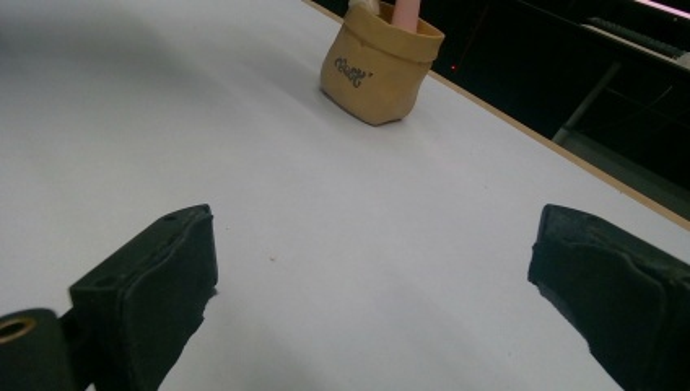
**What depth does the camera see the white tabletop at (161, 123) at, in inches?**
8.3 in

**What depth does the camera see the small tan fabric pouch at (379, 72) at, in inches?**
10.4 in

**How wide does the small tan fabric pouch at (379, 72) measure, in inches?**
3.0 in

